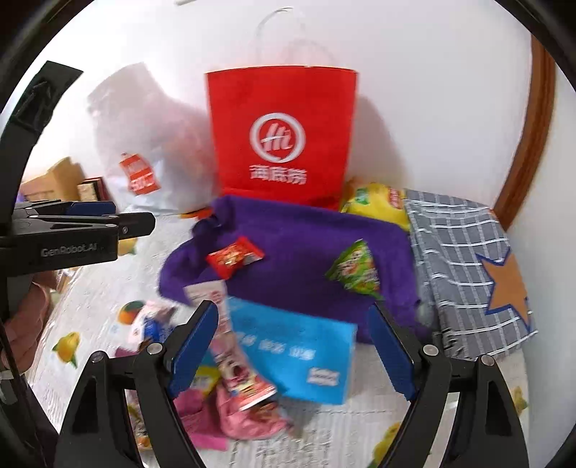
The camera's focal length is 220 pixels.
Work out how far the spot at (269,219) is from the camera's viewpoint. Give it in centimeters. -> around 40.0 cm
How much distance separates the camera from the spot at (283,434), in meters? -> around 0.151 m
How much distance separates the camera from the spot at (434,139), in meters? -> around 0.365 m
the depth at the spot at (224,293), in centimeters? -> around 20.4 cm
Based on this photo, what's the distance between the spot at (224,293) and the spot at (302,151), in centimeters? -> around 24.0 cm
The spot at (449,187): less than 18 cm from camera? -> no
